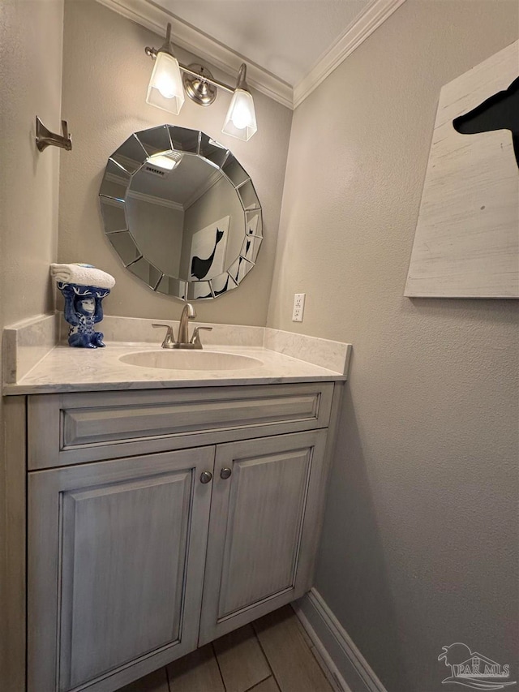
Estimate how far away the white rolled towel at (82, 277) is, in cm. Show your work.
Edge pixels: (50, 271), (115, 279)
Real size ≈ 21.1 cm
Apparent size = sqrt((115 - 50)^2 + (279 - 271)^2) = 65 px
Focal length ≈ 280 px
Distance from the camera = focal length * real size / apparent size = 280 * 21.1 / 65 = 90.9 cm
